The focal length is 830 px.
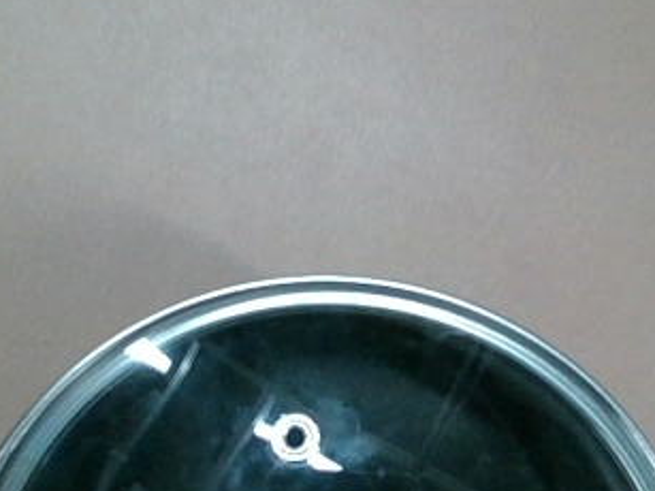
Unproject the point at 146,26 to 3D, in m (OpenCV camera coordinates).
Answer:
(-0.058, -0.069, 0.275)

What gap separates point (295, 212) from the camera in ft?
0.889

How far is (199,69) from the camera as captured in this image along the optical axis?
0.274 metres

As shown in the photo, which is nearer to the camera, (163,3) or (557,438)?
(557,438)

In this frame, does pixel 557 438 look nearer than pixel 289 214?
Yes

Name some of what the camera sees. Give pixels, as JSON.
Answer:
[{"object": "clear glass lid", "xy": [376, 404]}]

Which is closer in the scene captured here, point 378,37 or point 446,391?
point 446,391

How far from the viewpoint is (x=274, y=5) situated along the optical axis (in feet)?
0.899

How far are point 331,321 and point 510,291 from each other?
11.0 centimetres

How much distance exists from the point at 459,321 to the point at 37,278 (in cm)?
15.9

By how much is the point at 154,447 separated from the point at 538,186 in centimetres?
15.4

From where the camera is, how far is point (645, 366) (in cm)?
26.6

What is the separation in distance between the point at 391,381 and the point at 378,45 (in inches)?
5.27

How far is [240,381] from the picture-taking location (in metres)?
0.177

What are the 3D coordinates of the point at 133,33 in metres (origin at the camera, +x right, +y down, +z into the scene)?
(-0.062, -0.067, 0.275)

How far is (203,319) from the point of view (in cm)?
17.4

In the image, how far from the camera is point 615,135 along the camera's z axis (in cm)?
26.9

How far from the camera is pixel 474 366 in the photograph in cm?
17.2
